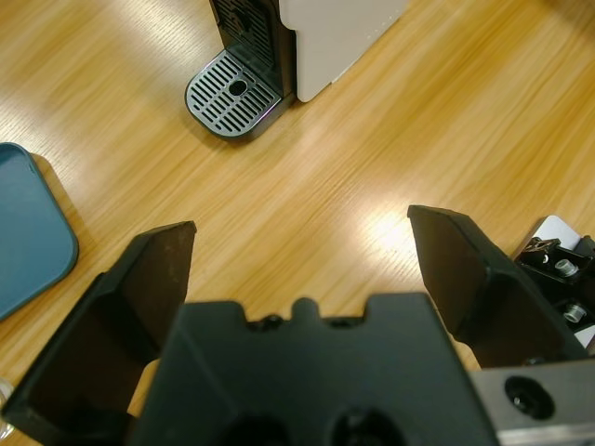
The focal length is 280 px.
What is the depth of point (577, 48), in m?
0.33
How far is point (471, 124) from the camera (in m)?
0.31
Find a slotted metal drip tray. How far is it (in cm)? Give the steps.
Position in the image: (228, 98)
Edges: (201, 70), (256, 125)
Size in pixels = √((256 − 201)² + (125 − 70)²) = 78 px
Real size ≈ 8.3 cm
Distance = focal length × real size / size in pixels = 280 × 8.3 / 78 = 29.8 cm
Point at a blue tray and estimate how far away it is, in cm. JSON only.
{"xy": [38, 241], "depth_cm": 28.0}
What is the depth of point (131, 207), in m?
0.29
